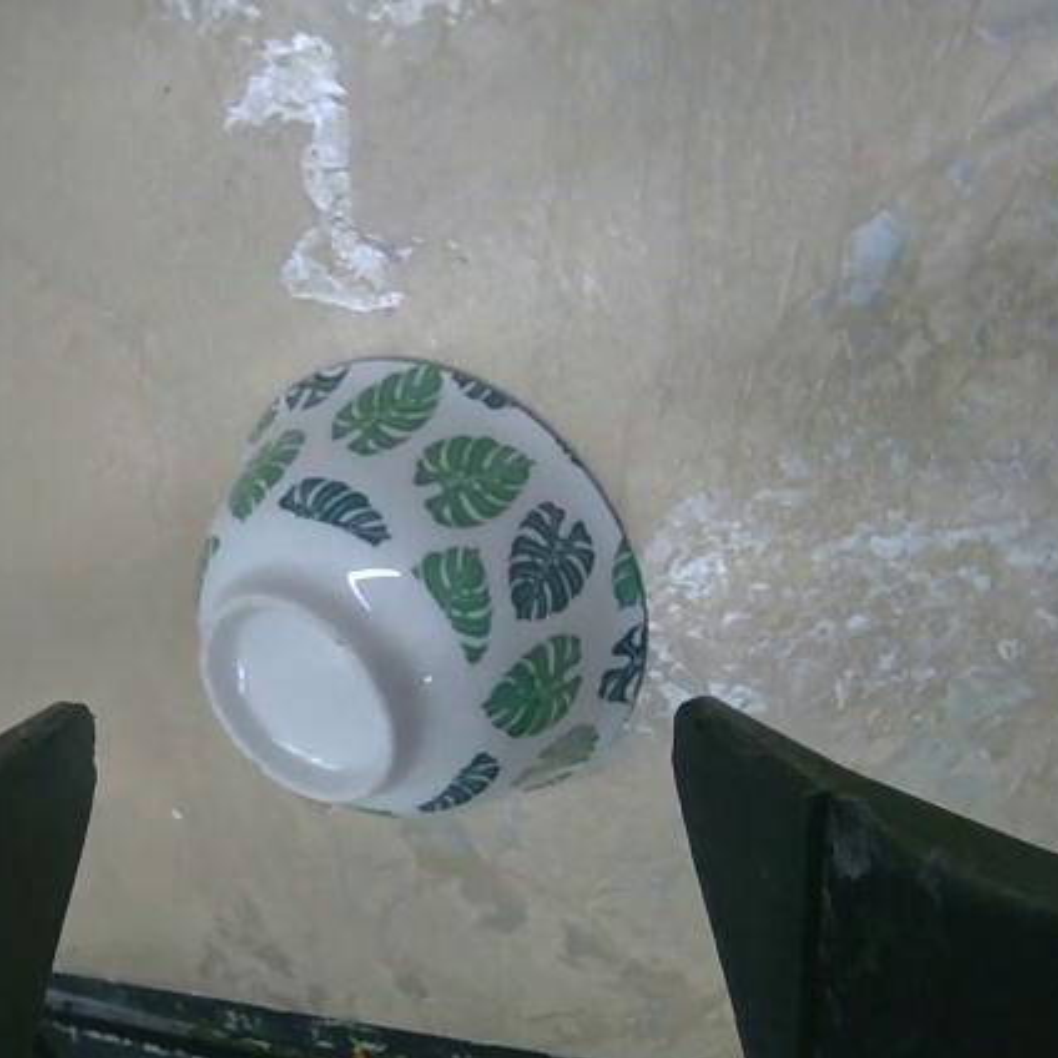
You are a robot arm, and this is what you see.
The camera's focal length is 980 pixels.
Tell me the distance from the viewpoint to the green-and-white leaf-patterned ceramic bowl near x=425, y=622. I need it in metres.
The depth is 0.199 m.

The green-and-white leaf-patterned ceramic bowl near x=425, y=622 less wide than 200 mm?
Yes.

